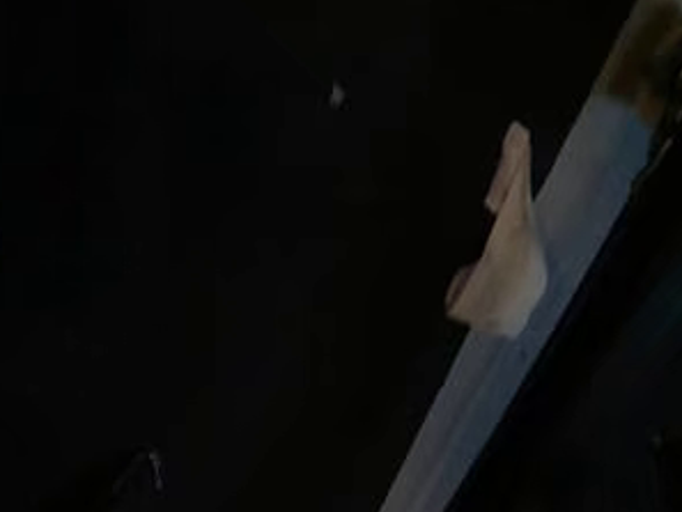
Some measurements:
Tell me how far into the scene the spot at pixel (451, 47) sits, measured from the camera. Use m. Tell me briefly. Approximately 0.550 m.
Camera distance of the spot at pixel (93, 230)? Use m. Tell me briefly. Estimated at 0.563 m.
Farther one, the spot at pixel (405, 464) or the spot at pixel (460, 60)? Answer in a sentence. The spot at pixel (405, 464) is further away.
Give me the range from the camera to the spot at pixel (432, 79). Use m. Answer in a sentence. I'd say 0.557 m.
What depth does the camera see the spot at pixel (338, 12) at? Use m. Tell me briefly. 0.534 m from the camera.
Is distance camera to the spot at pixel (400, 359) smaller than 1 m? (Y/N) Y.
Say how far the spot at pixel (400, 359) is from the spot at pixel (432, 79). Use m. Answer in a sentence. My estimate is 0.191 m.
